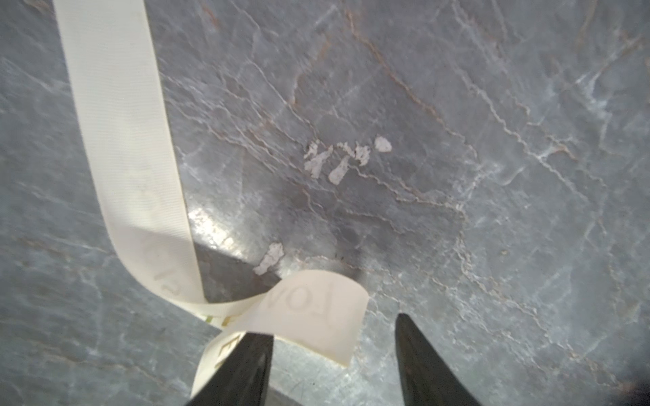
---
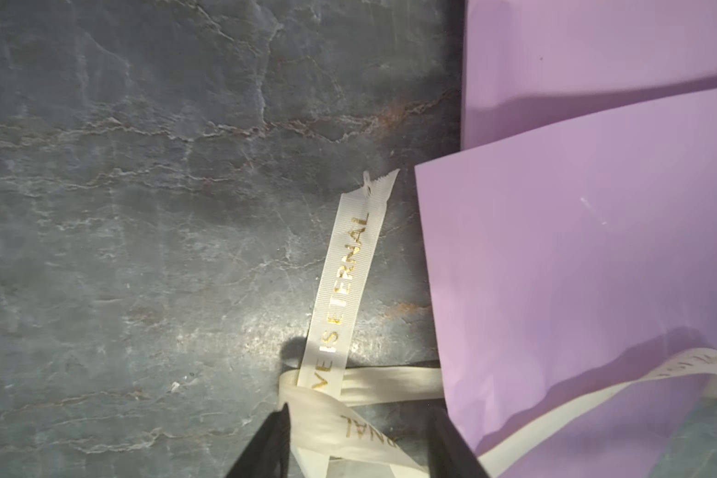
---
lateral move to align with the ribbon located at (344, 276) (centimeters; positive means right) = -0.2
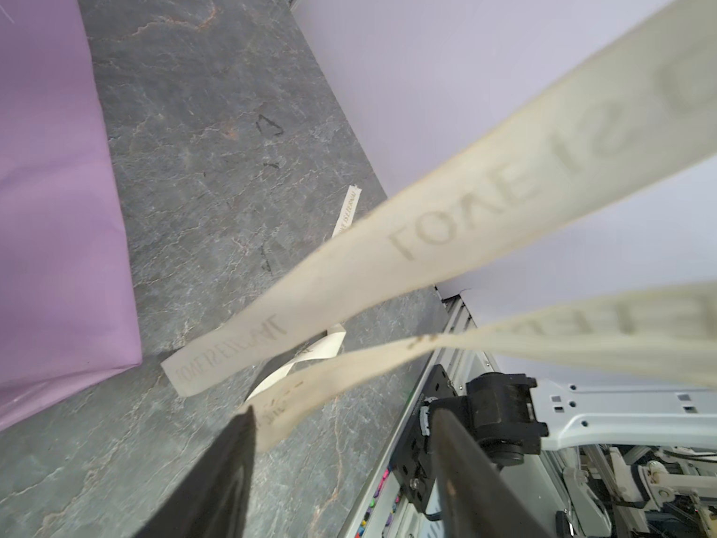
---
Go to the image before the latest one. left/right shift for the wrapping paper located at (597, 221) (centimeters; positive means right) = +11.9
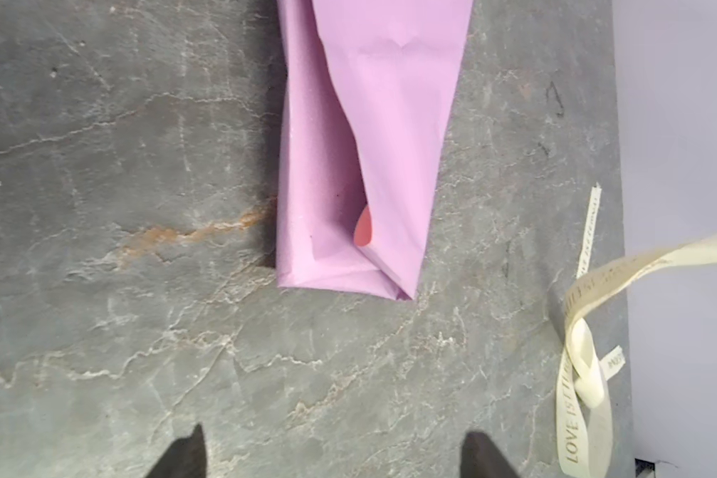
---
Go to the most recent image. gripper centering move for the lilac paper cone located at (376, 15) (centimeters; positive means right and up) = (+3.1, +5.2)
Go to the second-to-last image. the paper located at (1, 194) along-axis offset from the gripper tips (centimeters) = 12.8
